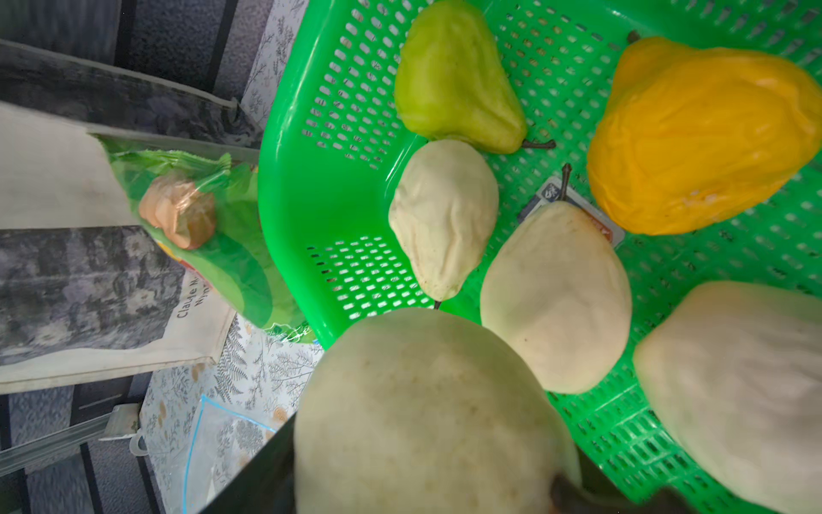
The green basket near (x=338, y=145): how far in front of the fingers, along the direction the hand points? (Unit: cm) approx. 16.6cm
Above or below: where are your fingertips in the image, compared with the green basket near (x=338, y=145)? below
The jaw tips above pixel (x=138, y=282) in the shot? no
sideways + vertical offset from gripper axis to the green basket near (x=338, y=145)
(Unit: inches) 2.3in left, 2.5in up
